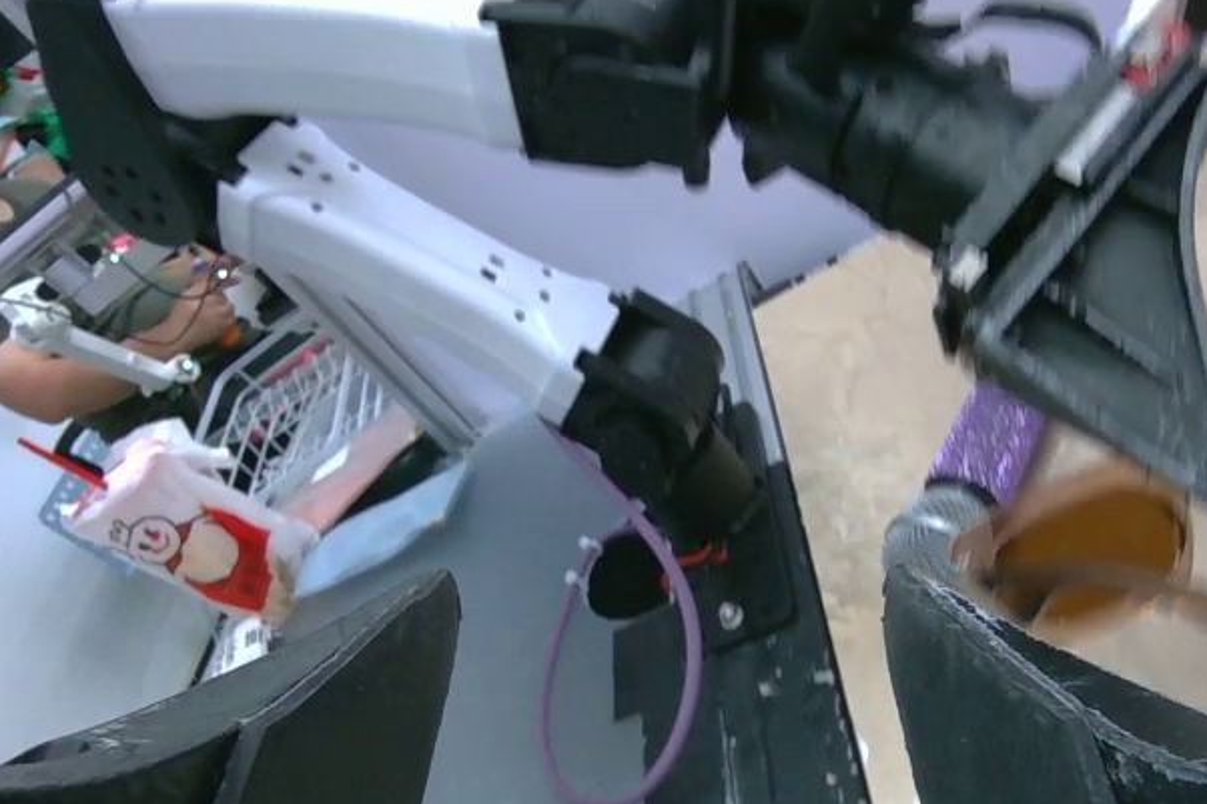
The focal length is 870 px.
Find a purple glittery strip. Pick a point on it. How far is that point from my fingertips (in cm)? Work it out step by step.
Where the fingertips would meet: pixel (660, 635), depth ≈ 14.8 cm
Purple glittery strip: pixel (995, 438), depth ≈ 42.7 cm
Forward = object depth - fingertip depth = 42.7 - 14.8 = 27.9 cm
Right of the fingertips ≈ 16.1 cm
Down from the fingertips ≈ -4.7 cm
Distance = √(forward² + right² + down²) = √(27.9² + 16.1² + (-4.7)²) = 32.6 cm
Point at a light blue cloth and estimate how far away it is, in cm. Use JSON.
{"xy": [375, 534], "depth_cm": 74.9}
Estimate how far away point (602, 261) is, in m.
0.748
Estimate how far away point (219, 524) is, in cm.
73.2
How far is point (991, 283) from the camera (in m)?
0.254
